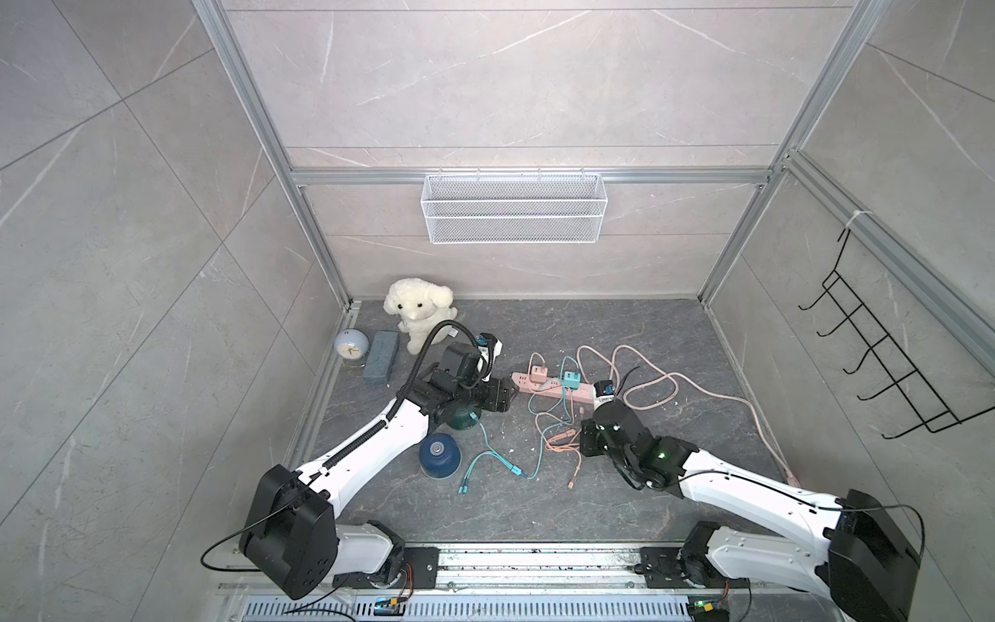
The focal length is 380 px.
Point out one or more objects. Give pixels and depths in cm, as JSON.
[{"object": "teal charging cable", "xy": [516, 470], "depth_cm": 86.8}, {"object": "pink charger plug", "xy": [539, 374], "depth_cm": 96.8}, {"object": "green meat grinder", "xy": [459, 418], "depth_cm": 84.6}, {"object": "blue meat grinder", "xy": [439, 456], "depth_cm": 78.7}, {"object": "small globe ball", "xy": [353, 343], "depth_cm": 102.8}, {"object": "grey blue sponge block", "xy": [382, 351], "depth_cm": 106.4}]
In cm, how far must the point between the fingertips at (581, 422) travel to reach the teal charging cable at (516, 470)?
18.8
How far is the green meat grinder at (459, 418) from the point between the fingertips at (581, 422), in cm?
27.4
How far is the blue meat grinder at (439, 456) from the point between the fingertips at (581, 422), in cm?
31.8
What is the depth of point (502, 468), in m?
0.88
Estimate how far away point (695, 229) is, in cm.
107.6
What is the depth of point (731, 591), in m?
0.72
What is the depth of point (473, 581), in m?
0.74
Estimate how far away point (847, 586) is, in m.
0.42
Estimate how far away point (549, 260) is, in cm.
115.3
